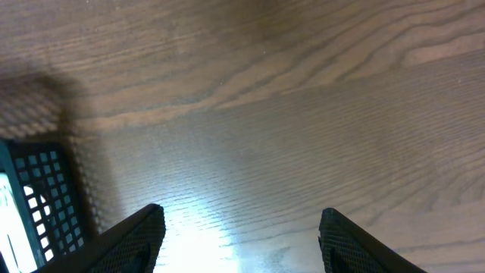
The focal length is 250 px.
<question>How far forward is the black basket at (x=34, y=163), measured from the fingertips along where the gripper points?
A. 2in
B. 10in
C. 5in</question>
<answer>C. 5in</answer>
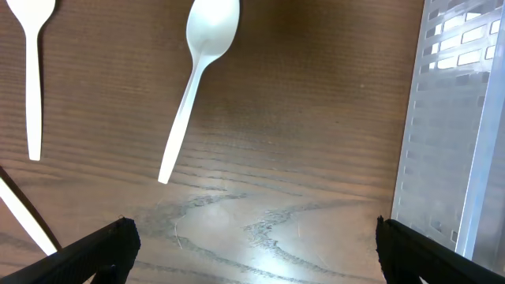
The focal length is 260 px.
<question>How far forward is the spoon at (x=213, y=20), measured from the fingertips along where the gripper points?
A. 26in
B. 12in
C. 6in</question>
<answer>C. 6in</answer>
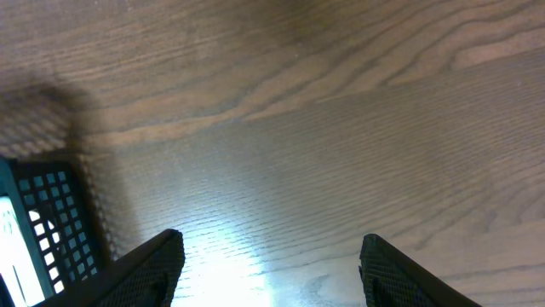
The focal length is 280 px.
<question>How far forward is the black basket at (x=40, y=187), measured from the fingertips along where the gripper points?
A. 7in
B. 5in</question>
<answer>B. 5in</answer>
